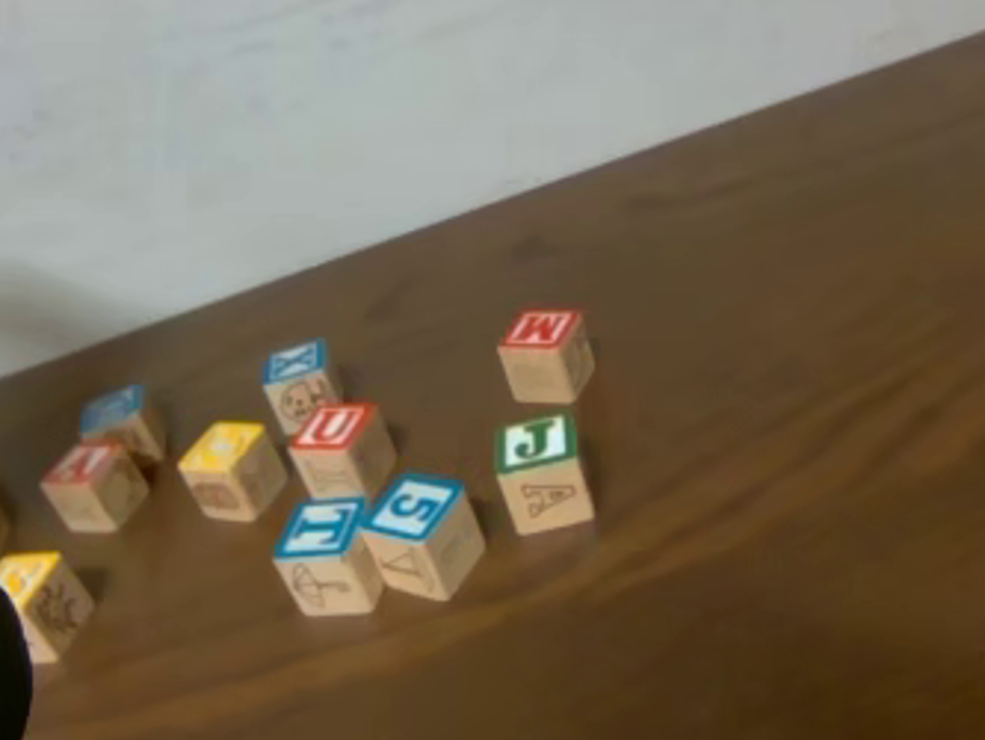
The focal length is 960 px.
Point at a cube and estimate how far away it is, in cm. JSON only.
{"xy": [548, 359], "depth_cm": 41.0}
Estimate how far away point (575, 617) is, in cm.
31.8
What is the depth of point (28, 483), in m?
0.494
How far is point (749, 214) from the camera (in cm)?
51.9
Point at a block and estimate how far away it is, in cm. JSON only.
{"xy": [536, 457], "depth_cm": 34.5}
